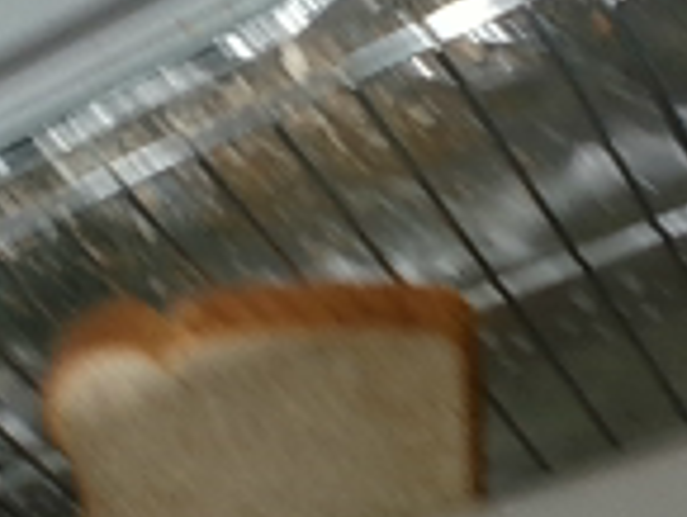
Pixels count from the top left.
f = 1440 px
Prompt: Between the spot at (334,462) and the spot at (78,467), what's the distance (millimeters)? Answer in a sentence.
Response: The actual distance between the spot at (334,462) and the spot at (78,467) is close to 58 mm.

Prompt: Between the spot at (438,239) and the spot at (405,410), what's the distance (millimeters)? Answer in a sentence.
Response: The actual distance between the spot at (438,239) and the spot at (405,410) is close to 80 mm.

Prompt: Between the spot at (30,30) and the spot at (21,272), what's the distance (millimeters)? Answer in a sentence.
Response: The actual distance between the spot at (30,30) and the spot at (21,272) is close to 84 mm.

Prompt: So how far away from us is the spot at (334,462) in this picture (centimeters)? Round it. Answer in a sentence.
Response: The camera is separated from the spot at (334,462) by 33 cm.

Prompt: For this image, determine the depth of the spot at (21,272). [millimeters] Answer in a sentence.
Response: Relative to the camera, the spot at (21,272) sits at a depth of 401 mm.

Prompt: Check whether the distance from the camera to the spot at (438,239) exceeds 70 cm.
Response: No

